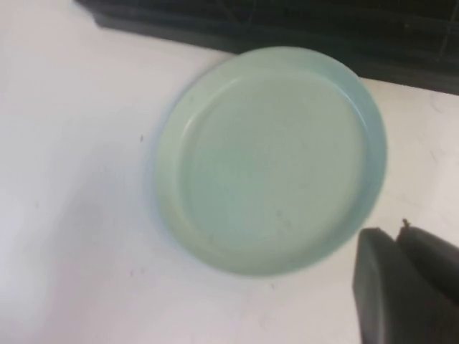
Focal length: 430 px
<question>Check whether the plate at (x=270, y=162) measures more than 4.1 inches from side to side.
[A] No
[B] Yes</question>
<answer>B</answer>
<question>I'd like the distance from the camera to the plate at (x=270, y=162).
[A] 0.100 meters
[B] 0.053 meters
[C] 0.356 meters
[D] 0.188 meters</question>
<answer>C</answer>
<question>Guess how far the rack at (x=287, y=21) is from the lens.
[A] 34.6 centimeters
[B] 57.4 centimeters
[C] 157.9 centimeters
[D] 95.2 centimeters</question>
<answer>A</answer>
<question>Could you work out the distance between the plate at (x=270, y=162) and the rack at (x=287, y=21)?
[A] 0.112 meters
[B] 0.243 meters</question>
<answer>A</answer>
